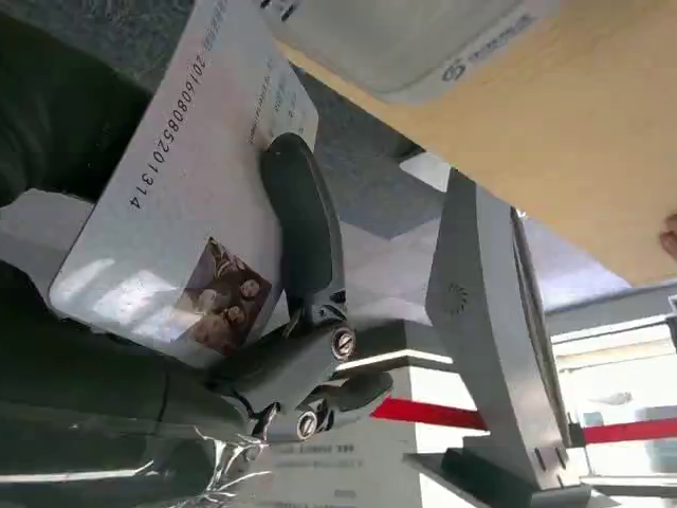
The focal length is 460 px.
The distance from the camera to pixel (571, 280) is 2986 millimeters.
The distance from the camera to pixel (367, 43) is 163 millimeters.
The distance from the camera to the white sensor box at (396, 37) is 162 millimeters.
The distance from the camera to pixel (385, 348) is 3451 millimeters.
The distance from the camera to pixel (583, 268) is 2787 millimeters.
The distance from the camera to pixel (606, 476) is 3232 millimeters.
